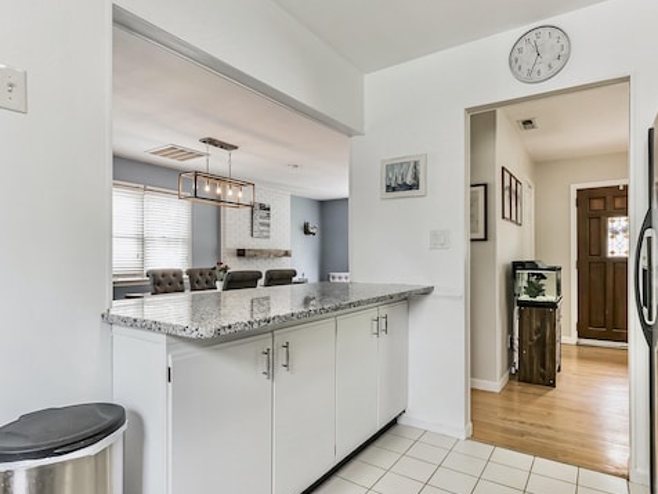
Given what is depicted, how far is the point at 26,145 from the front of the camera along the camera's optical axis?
1233mm

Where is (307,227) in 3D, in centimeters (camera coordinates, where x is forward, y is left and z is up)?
(885, 48, 41)

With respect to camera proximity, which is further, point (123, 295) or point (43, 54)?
point (123, 295)

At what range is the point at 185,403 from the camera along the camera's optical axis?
1.26 m

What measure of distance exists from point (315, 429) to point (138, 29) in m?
1.87

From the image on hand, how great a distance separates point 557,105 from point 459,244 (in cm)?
198

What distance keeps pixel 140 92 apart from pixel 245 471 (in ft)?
9.39

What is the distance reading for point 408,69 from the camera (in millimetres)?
2873

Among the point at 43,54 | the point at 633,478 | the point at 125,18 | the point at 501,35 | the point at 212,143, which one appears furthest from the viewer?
the point at 212,143

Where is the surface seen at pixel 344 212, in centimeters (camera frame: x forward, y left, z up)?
(919, -33, 76)

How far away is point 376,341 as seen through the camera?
237 centimetres

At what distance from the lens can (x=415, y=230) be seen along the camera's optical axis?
2789 millimetres

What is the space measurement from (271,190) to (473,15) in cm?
576

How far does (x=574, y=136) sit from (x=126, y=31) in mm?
4546

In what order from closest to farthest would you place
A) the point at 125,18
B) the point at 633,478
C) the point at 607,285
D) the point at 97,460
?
the point at 97,460
the point at 125,18
the point at 633,478
the point at 607,285

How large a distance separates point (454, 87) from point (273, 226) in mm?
5475

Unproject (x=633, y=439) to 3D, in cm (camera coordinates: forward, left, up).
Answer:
(212, -154, -98)

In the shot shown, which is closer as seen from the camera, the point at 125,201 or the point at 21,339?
the point at 21,339

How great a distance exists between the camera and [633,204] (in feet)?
7.07

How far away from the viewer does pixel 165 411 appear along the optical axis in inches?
48.0

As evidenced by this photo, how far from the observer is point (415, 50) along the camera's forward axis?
8.99 feet

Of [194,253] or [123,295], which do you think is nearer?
[123,295]

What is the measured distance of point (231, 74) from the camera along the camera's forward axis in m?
2.03
